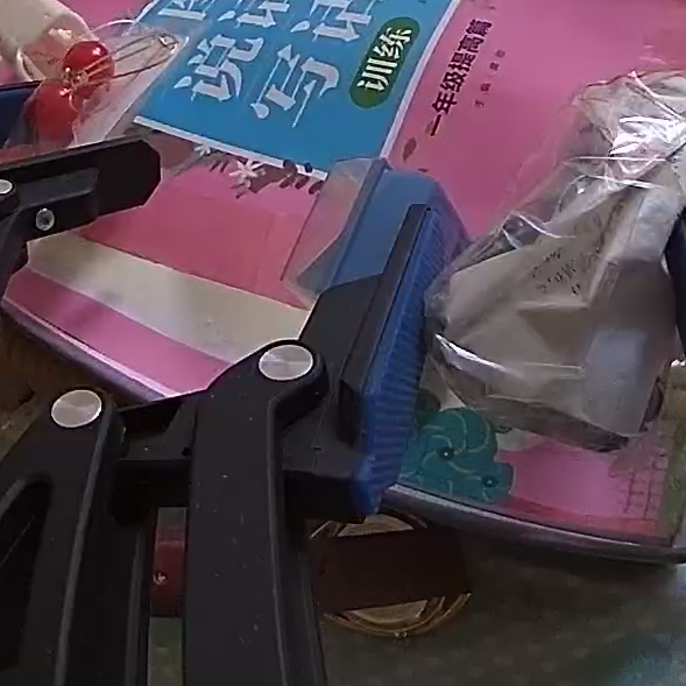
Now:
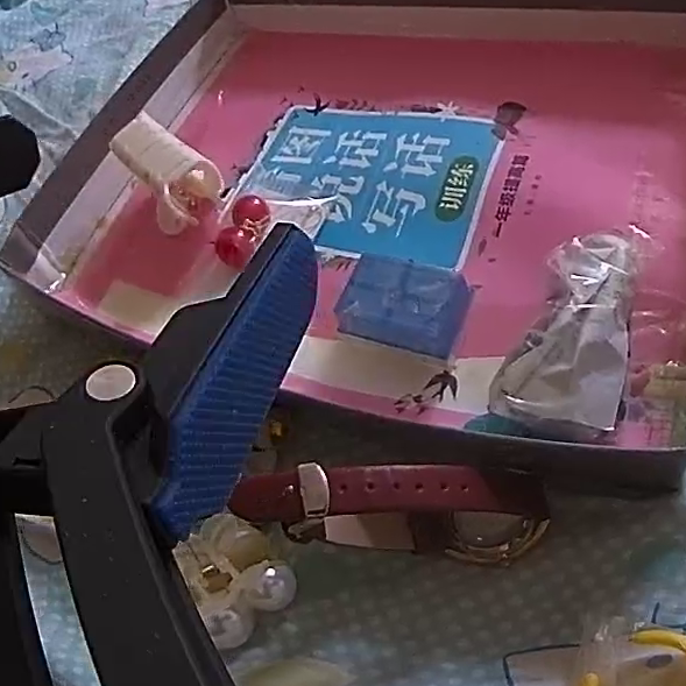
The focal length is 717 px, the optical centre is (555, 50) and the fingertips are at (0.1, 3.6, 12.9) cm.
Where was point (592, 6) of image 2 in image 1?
out of view
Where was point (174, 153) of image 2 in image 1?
[34, 7]
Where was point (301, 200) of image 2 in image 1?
[179, 68]
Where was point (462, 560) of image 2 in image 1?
[344, 628]
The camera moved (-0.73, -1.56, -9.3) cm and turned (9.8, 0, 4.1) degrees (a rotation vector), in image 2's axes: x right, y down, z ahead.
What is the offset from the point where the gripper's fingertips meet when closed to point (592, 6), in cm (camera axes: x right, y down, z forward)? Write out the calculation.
Same point in image 1: out of view, so can't triangulate
Estimated depth ~ 35.7 cm
Right of the camera = (x - centre x) * depth / focal length = (592 - 555) * 35.7 / 717 = 1.8 cm
Down from the camera = (y - centre y) * depth / focal length = (6 - 50) * 35.7 / 717 = -2.2 cm
From the fingertips = (right, down, depth) - fingertips = (1.8, -2.2, 35.7) - (0.1, 3.6, 12.9) = (1.7, -5.8, 22.8) cm
Between the fingers? no
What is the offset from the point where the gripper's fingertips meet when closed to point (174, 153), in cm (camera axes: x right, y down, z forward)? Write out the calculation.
Same point in image 1: (34, 7)
Lens distortion: too large to triangulate
Estimated depth ~ 28.2 cm
Right of the camera ~ -16.8 cm
Down from the camera ~ 4.5 cm
From the fingertips = (right, down, depth) - fingertips = (-16.8, 4.5, 28.2) - (0.1, 3.6, 12.9) = (-16.9, 0.9, 15.3) cm
Between the fingers? no
